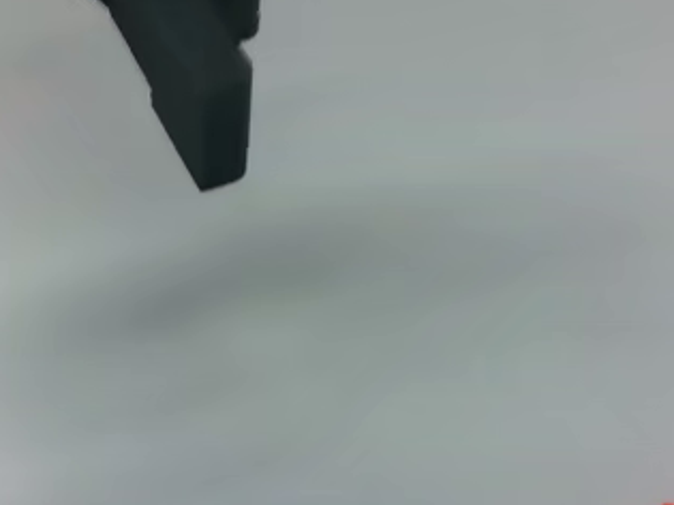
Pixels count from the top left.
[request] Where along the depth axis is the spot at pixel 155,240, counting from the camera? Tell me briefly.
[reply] Looks like 38.5cm.
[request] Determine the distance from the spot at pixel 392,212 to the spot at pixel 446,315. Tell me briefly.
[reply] 4.9cm
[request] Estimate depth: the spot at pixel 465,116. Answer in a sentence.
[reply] It's roughly 41.0cm from the lens.
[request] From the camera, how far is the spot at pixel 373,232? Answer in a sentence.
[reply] Its depth is about 37.1cm.
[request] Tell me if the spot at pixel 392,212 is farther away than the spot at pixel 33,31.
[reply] no
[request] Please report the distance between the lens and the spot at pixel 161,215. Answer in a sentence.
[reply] I'd say 39.4cm.
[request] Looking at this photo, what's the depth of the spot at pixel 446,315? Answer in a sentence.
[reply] I'd estimate 33.8cm.
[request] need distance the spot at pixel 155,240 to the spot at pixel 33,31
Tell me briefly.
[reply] Roughly 15.7cm in a straight line.
